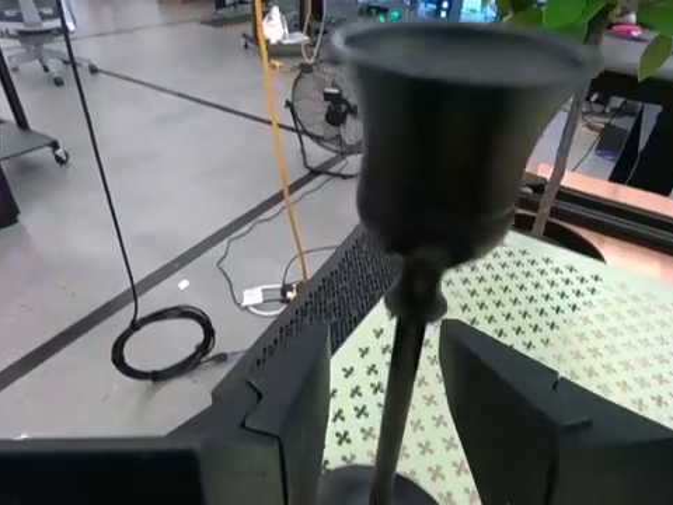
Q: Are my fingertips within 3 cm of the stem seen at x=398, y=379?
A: Yes.
